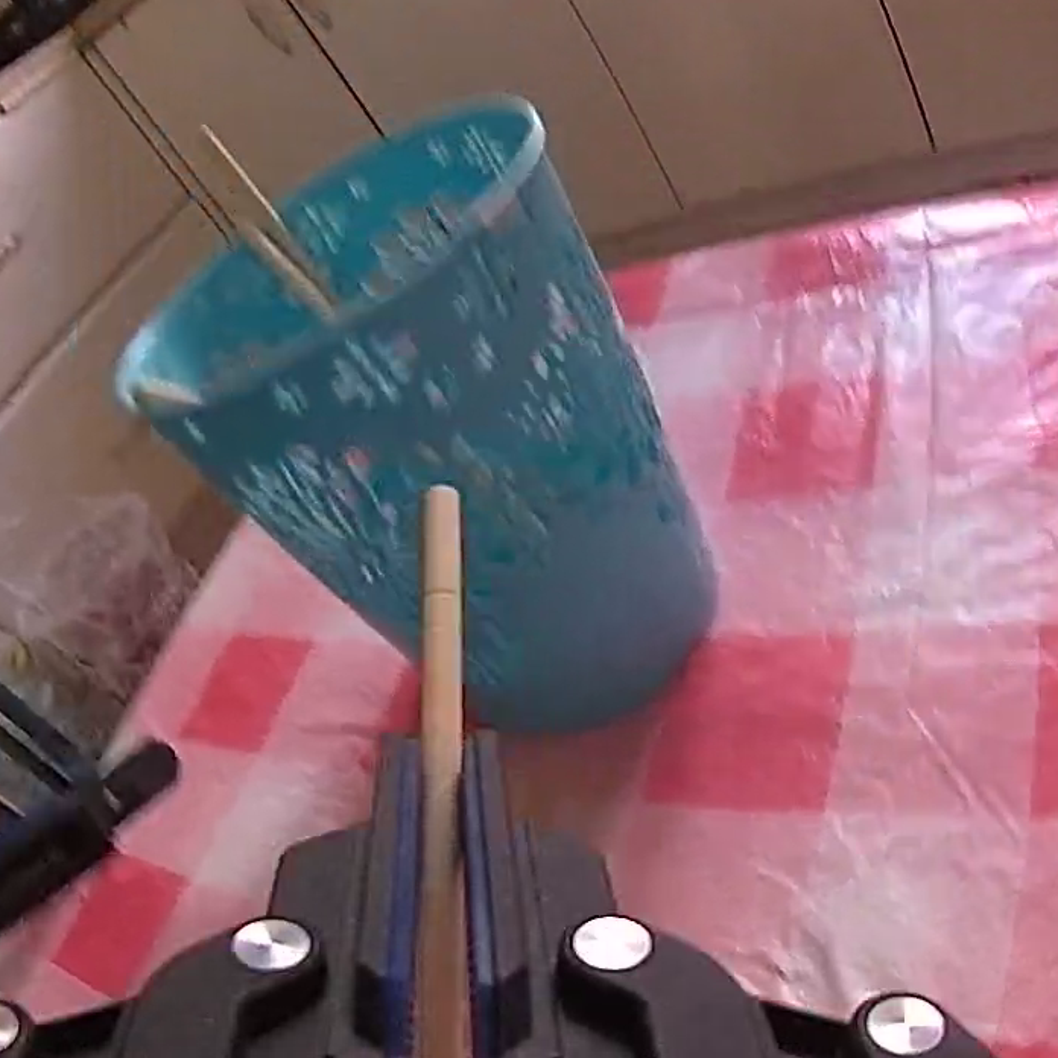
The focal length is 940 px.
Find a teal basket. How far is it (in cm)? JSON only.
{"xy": [429, 415], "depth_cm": 19.7}
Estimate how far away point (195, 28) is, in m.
1.216
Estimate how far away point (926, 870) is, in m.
0.189
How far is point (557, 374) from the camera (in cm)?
20.8
